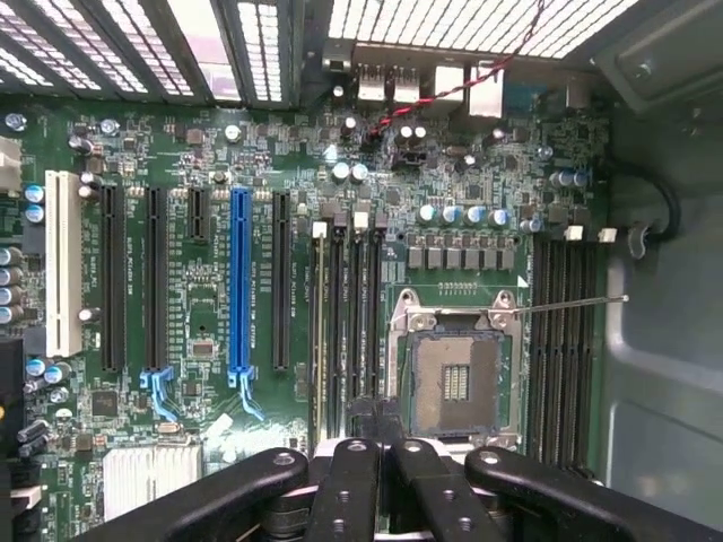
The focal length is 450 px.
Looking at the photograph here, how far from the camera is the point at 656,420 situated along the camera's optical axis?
22.6 centimetres

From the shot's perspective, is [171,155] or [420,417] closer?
[171,155]

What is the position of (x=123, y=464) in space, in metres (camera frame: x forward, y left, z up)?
(0.214, 0.115, -0.092)

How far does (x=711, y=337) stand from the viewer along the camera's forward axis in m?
0.199

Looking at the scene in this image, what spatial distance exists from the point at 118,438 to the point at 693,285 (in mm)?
292

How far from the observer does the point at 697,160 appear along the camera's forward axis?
8.04 inches

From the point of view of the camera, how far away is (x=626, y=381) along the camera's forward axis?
247 millimetres

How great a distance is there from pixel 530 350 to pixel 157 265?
0.205 meters

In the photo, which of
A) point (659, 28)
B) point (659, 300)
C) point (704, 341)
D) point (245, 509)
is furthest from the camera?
point (659, 300)

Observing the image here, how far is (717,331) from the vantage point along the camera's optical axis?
0.196 metres

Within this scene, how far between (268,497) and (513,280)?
19.6cm

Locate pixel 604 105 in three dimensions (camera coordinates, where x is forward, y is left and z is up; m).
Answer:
(0.254, -0.141, 0.099)

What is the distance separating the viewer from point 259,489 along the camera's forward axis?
0.089 metres

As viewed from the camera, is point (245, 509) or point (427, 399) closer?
point (245, 509)

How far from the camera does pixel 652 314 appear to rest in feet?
0.766

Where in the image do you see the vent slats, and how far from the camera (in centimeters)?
(475, 23), 18.1 centimeters

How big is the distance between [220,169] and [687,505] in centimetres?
27.8

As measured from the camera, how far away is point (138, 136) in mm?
219
